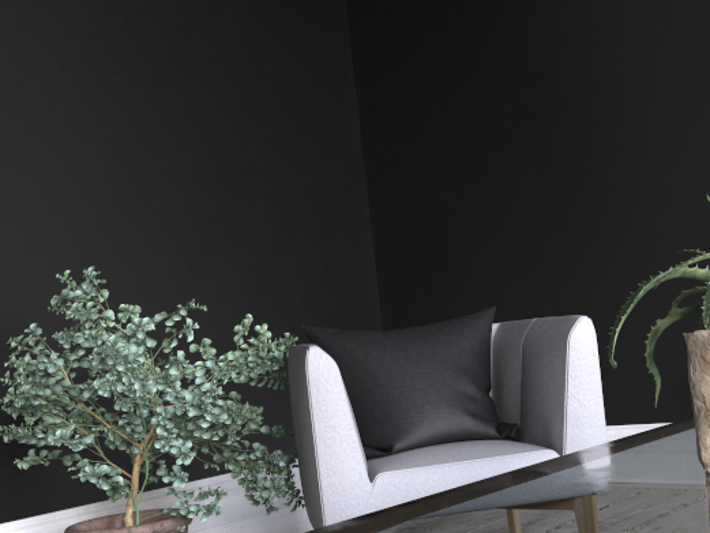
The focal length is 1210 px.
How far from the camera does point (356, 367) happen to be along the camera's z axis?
3.50 metres

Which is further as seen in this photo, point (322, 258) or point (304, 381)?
point (322, 258)

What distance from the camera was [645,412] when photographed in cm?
484

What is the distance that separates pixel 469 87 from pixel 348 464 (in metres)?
2.67

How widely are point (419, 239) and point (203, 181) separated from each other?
1.10 metres

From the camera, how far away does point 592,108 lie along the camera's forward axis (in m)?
4.98

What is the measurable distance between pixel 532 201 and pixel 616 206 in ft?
1.34

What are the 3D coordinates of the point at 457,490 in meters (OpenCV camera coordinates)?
(0.15, 0.33, 1.74)

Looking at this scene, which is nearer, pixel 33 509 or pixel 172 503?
pixel 33 509

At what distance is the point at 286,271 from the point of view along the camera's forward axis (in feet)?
17.3

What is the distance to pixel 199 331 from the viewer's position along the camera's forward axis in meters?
4.83

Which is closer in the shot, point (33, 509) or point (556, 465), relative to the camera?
point (556, 465)

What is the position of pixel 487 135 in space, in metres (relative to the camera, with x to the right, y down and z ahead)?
(0.58, -0.57, 5.31)

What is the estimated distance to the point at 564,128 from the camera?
506cm

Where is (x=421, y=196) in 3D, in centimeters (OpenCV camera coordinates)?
(31, -32, 554)

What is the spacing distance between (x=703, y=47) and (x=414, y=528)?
365 cm

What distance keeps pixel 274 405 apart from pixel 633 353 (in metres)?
1.51

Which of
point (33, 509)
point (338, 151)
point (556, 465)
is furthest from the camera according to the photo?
point (338, 151)

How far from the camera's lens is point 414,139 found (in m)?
5.57

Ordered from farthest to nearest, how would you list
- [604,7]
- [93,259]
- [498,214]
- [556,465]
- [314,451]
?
[498,214] → [604,7] → [93,259] → [314,451] → [556,465]

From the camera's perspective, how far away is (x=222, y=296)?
195 inches

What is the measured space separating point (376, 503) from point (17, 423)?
5.25 ft

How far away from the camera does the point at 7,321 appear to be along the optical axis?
4.18 m
